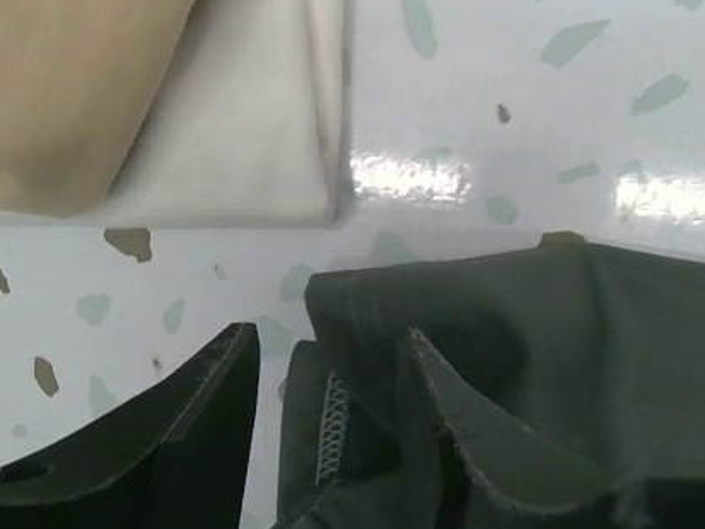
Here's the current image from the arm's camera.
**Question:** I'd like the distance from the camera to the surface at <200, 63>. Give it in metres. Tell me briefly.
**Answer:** The camera is separated from the surface at <200, 63> by 0.18m.

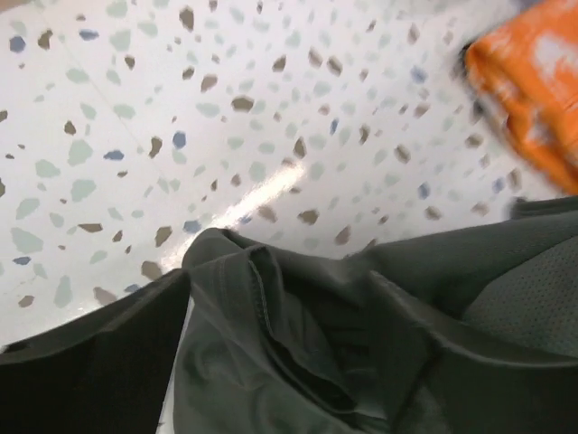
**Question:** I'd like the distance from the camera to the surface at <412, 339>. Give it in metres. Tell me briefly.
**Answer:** The camera is separated from the surface at <412, 339> by 0.09m.

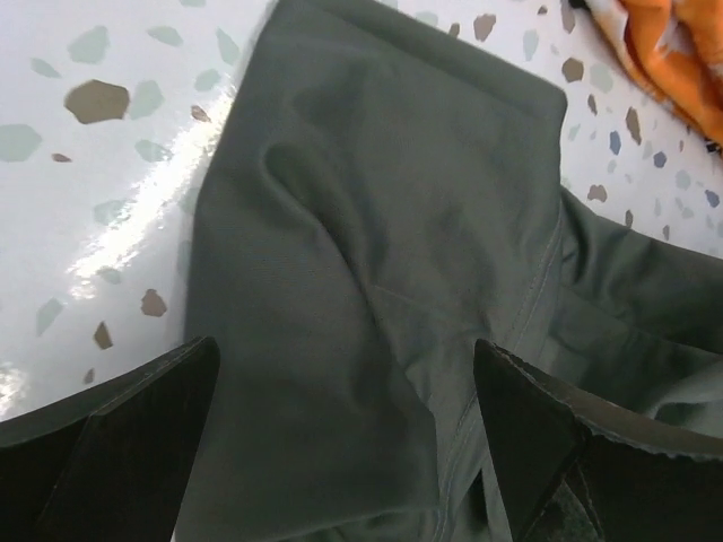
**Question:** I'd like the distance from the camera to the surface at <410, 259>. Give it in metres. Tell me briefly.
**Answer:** The camera is separated from the surface at <410, 259> by 0.20m.

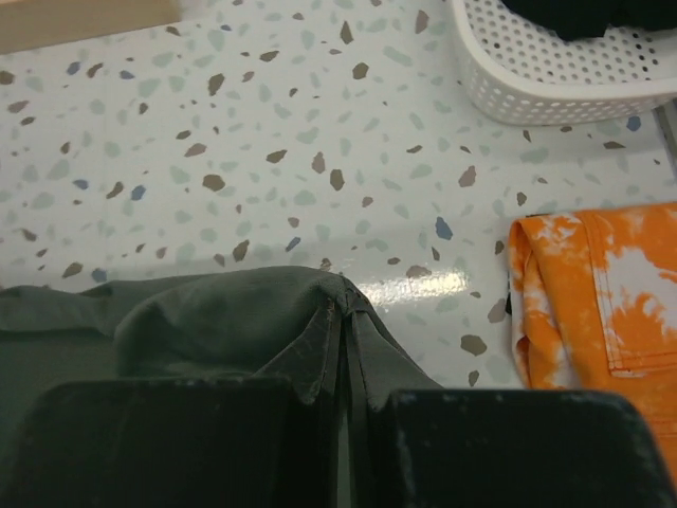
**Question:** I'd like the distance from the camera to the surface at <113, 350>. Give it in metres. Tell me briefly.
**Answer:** The camera is separated from the surface at <113, 350> by 0.31m.

